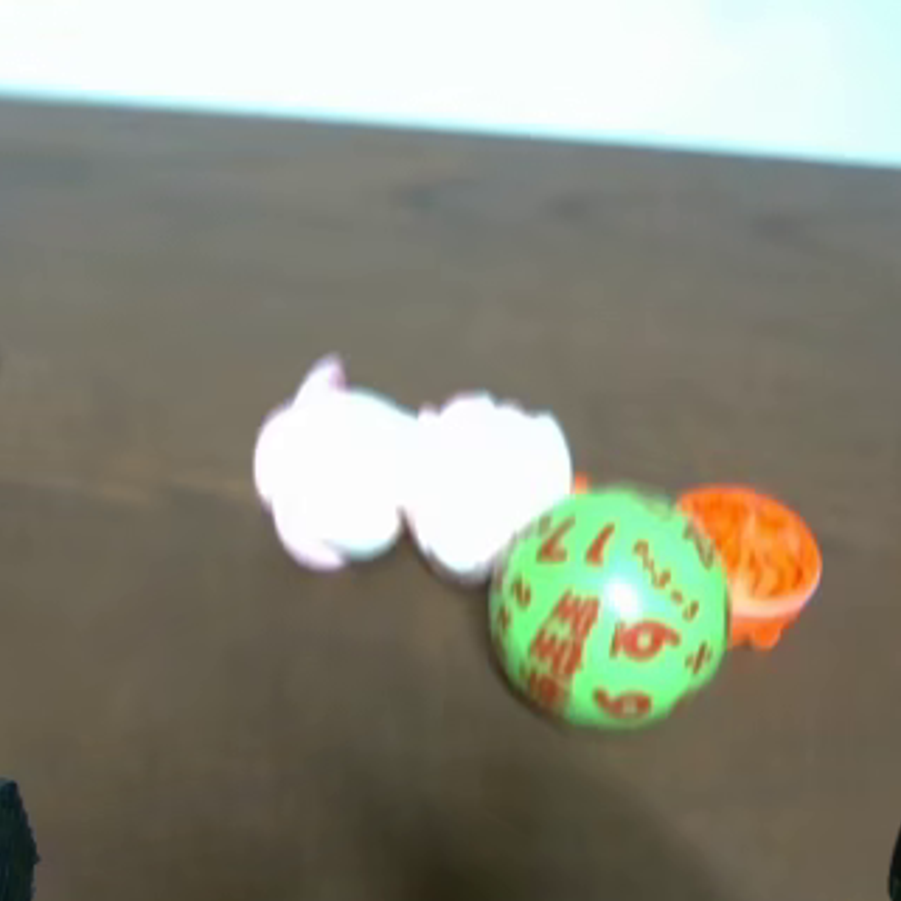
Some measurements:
From the camera's view, which side of the gripper, right or left, is opposite the side the green numbered ball is on? Return JSON. Answer: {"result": "left"}
To move the green numbered ball away from the middle of the image, do I slide it left or right? Return JSON. Answer: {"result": "right"}
